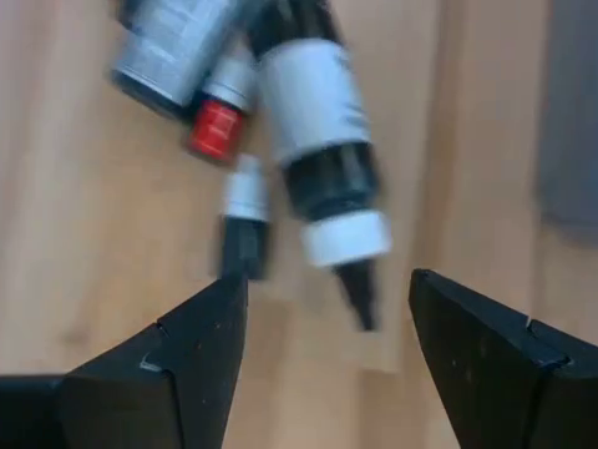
Q1. Need to align with the white label at (320, 137): what's my horizontal and vertical correction?
A1. 4 mm to the left and 35 mm up, roughly.

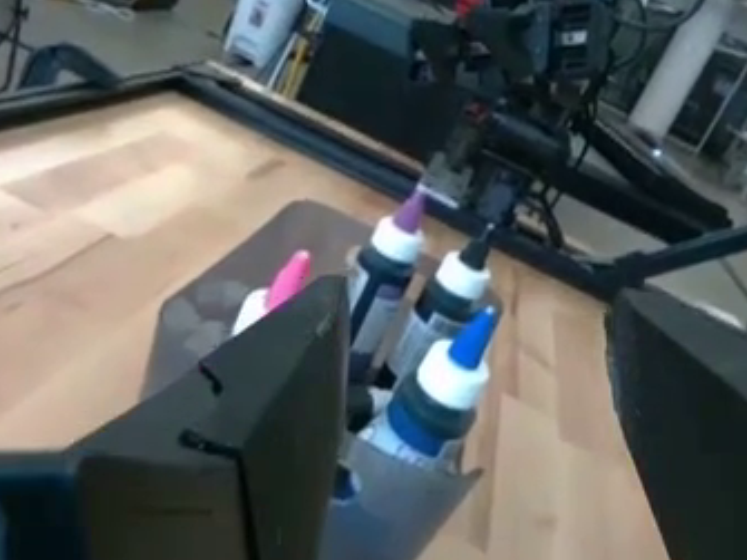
Q2. Need to align with the bottles at (435, 360): what's my horizontal and vertical correction?
A2. 4 mm to the left and 114 mm down, roughly.

